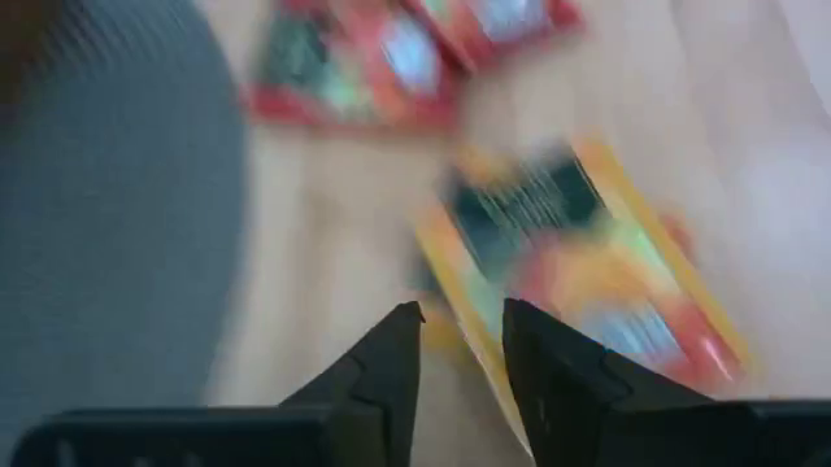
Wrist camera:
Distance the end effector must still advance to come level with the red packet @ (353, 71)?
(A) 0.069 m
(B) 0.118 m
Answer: A
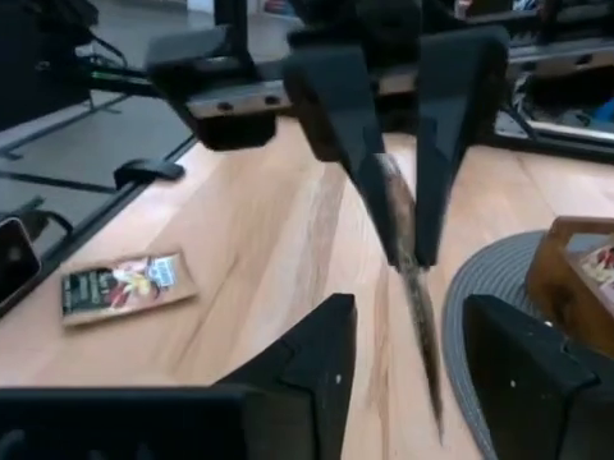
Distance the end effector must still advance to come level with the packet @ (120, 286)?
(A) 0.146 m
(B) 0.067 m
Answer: A
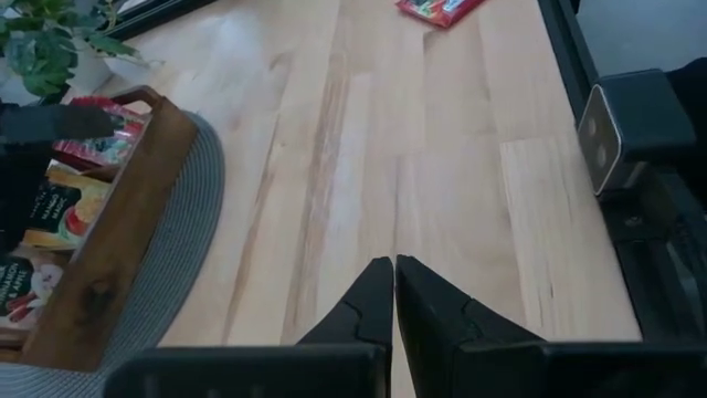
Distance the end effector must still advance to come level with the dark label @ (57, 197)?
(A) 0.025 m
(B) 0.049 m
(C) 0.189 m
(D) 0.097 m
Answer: C
